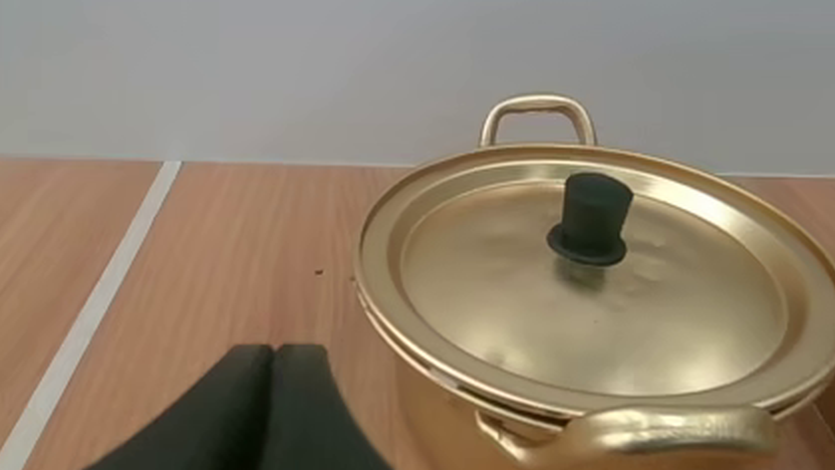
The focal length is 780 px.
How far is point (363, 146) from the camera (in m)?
0.491
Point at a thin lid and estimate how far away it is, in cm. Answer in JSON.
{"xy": [556, 279], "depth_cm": 26.0}
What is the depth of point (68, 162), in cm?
50.2
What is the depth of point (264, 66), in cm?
46.7
